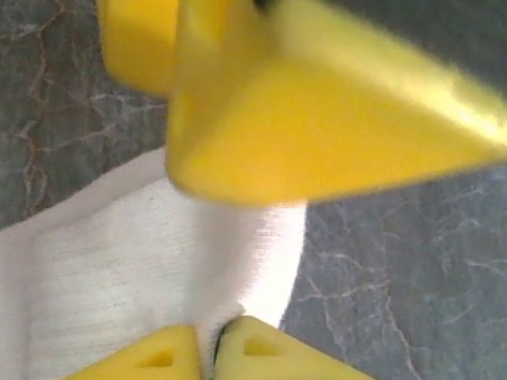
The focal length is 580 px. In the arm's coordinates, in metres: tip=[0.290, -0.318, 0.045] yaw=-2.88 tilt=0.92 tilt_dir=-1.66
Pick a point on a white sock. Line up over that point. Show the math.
White sock: pixel (98, 300)
Spot straight below the gripper: (157, 358)
Offset right in the picture: about -0.017 m
Offset up in the picture: about 0.010 m
Picture right, in the arm's axes = (cos(yaw), sin(yaw)) = (cos(-2.88), sin(-2.88)) = (-0.966, -0.259)
Picture up, in the arm's axes = (-sin(yaw), cos(yaw)) = (0.259, -0.966)
Move = offset right * picture right + offset up * picture up = -0.017 * (-0.966, -0.259) + 0.010 * (0.259, -0.966) = (0.019, -0.005) m
New position = tip + move = (0.290, -0.318) + (0.019, -0.005) = (0.309, -0.323) m
Length of the move = sqrt(0.019^2 + (-0.005)^2) = 0.01965 m
Lined up already (within 0.02 m)? 0.01965 < 0.02, so yes
